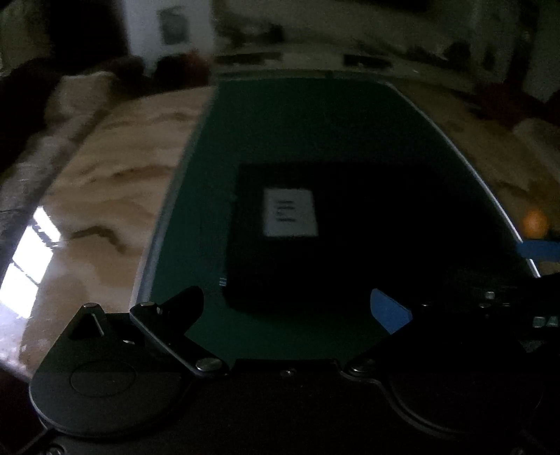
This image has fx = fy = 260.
The range from the camera to pixel [252, 90] is 637mm.
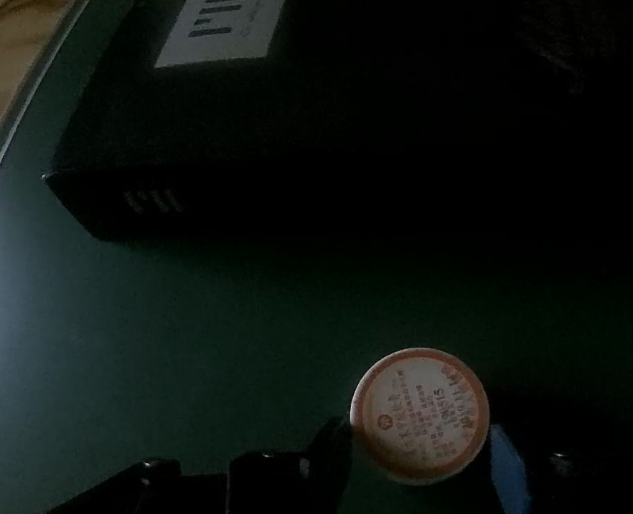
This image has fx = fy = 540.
The range from the camera to pixel [97, 135] is 189mm.
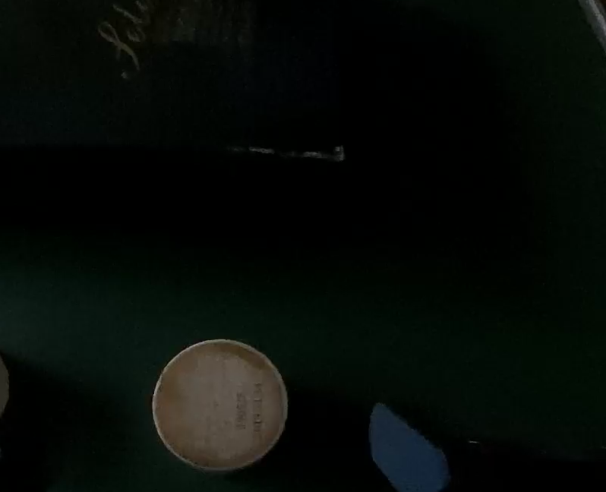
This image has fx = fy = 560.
The range from the camera to pixel [372, 380] is 191mm.
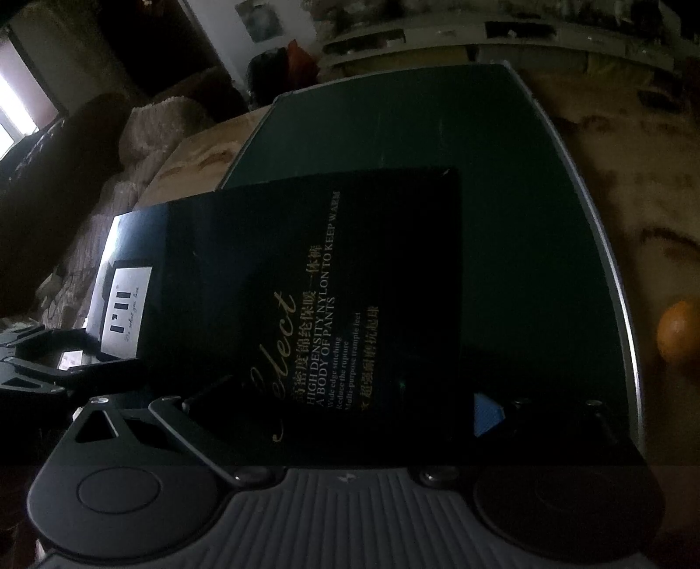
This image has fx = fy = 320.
The range from the camera to pixel [112, 110] is 1146mm.
